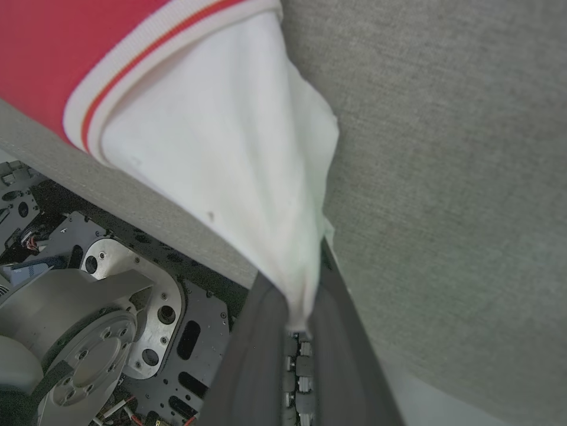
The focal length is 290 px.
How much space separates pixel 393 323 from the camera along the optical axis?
135 millimetres

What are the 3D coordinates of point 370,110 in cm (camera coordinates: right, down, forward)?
(3.4, -3.9, 10.9)

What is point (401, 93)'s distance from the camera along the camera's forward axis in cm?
10.3

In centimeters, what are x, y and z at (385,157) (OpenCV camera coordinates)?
(4.1, -2.3, 11.5)

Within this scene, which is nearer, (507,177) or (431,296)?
(507,177)

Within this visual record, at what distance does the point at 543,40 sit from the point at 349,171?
0.077 m

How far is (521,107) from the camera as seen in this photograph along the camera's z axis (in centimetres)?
9.4

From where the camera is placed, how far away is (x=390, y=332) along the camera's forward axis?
137mm

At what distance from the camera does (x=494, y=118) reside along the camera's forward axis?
0.097 meters

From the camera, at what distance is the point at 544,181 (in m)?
0.099

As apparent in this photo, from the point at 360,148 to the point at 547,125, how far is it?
65mm

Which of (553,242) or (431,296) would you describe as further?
(431,296)

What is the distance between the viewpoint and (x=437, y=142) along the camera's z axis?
0.349 ft

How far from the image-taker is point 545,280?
108mm

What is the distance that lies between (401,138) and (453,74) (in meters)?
0.027

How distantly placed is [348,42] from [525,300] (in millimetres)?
125

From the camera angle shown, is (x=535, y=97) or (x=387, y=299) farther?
(x=387, y=299)

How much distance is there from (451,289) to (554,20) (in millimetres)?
104

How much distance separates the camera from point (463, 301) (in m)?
0.121

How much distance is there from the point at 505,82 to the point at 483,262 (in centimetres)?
6.9

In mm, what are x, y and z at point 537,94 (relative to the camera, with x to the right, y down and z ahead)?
(86, -40, 91)
